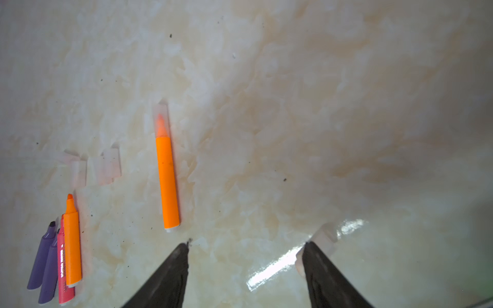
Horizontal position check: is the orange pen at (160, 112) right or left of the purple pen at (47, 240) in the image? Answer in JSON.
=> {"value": "right"}
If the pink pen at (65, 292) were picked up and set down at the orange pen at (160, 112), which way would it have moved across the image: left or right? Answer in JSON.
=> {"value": "right"}
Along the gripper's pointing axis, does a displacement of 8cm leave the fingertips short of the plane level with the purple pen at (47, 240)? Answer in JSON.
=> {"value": true}
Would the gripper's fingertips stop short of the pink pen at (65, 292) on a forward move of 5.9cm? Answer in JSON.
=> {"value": true}
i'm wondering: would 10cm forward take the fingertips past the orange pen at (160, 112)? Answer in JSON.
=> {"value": false}
